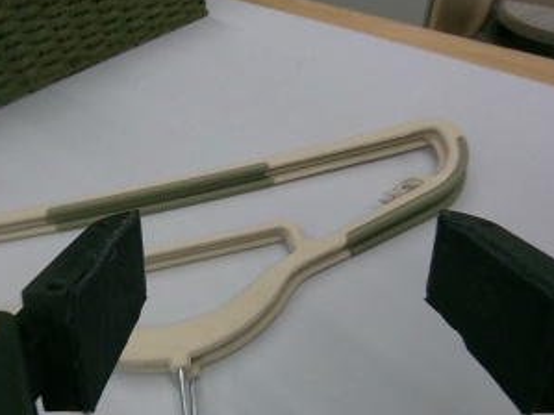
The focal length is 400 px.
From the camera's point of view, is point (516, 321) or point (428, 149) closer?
point (516, 321)

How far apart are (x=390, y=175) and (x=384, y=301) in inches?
4.02

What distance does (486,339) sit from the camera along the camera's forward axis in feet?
0.28

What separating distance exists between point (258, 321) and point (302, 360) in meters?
0.03

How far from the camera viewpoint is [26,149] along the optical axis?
1.041 feet

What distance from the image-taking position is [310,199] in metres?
0.27

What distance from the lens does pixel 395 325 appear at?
8.11 inches

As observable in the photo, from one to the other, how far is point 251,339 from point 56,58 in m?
0.35

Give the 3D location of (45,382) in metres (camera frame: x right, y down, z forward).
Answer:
(-0.040, 0.030, 0.067)

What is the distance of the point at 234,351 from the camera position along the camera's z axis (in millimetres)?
196

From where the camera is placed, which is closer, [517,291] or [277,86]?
[517,291]

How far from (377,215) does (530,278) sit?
0.18 metres

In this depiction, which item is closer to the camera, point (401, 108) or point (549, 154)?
point (549, 154)

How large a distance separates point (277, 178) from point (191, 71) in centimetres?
18.7

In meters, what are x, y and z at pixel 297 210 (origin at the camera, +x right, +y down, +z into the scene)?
(0.013, 0.002, 0.264)

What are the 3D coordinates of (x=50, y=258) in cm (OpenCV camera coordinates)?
(-13.9, 3.1, 23.9)

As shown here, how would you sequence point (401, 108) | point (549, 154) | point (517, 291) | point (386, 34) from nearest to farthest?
point (517, 291) < point (549, 154) < point (401, 108) < point (386, 34)

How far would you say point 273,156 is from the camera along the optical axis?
0.983 ft

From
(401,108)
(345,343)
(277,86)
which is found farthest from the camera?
(277,86)

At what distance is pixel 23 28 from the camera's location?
0.35 m

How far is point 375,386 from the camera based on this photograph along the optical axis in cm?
18.5

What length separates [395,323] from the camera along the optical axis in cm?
20.7

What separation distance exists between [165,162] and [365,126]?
15.9 centimetres
